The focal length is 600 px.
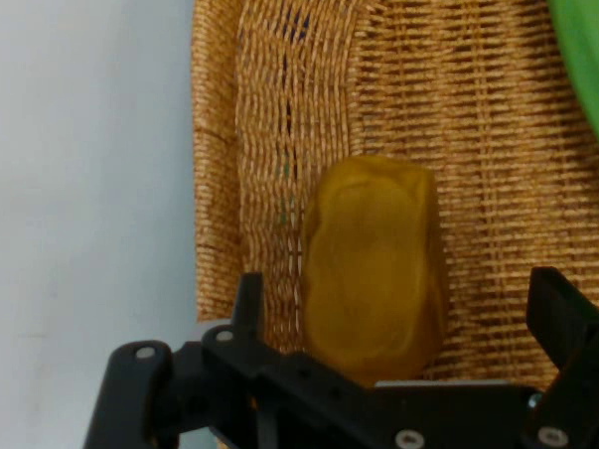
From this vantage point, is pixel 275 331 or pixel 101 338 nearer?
pixel 275 331

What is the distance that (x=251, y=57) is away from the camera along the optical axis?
0.276m

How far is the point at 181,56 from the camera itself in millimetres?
363

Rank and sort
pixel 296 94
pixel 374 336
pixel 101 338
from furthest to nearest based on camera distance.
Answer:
pixel 101 338 > pixel 296 94 > pixel 374 336

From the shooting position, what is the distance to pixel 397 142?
0.271 metres

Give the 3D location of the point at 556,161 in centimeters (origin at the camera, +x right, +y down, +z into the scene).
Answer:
(10.5, -2.6, 24.8)

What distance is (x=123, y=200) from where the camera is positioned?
359 millimetres

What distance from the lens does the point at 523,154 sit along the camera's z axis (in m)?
0.253

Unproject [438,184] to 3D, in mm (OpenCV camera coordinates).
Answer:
(60, -17, 261)

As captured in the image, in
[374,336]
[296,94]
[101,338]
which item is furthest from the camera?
[101,338]

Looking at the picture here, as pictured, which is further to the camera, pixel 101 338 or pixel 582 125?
pixel 101 338

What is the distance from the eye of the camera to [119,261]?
1.164 ft

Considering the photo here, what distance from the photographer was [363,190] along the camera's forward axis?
0.773ft

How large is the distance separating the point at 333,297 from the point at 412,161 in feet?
0.250

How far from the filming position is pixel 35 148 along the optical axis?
374mm

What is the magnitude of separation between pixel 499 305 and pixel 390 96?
104 mm

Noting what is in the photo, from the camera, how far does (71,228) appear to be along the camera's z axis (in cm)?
36.3

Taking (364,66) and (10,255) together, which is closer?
(364,66)

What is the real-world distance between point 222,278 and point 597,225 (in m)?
0.150

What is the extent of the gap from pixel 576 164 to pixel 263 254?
5.30 inches

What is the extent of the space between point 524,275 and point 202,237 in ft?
0.430

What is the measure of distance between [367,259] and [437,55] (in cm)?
10.6

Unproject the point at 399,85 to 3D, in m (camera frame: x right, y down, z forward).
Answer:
(0.046, -0.064, 0.276)
